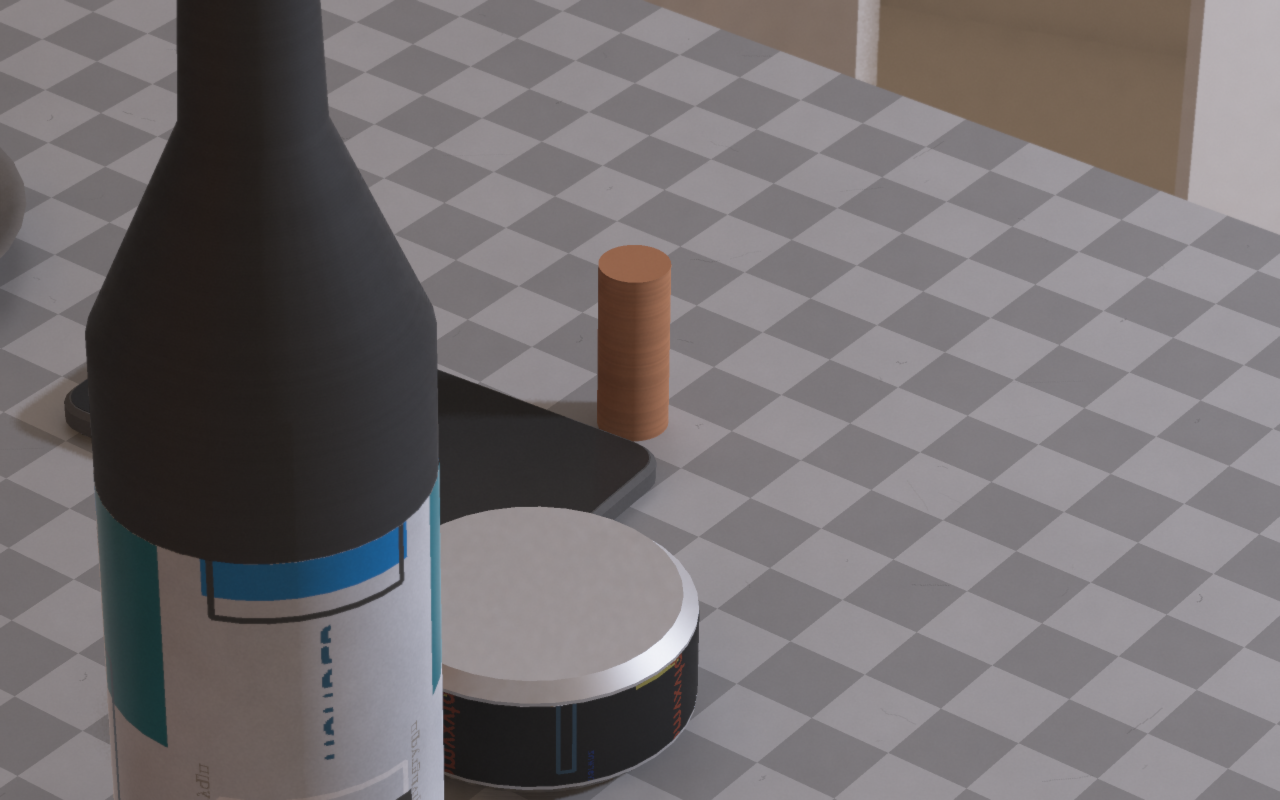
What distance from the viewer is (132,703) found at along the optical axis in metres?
1.024

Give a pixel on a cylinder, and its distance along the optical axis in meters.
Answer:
(633, 342), 1.282 meters

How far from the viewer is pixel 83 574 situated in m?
1.242

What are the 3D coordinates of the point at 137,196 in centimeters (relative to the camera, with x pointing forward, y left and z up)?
(141.1, 15.4, 6.2)

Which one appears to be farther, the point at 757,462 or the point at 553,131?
the point at 553,131

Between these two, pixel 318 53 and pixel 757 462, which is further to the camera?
pixel 757 462

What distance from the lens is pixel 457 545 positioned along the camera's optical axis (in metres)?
1.194

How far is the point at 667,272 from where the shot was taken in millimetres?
1276

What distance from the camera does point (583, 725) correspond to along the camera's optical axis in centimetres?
115.0

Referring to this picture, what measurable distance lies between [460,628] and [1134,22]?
1.655m

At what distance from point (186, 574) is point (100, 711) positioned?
0.209 meters

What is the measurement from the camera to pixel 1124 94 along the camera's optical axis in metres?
2.720

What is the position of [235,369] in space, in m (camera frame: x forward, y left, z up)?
(0.964, 0.085, 0.006)

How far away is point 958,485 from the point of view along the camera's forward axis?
4.209 ft

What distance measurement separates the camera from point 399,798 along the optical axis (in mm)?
1037

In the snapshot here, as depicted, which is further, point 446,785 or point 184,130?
point 446,785

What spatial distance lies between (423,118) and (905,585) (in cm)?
28.9

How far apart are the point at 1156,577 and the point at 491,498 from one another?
0.182 meters
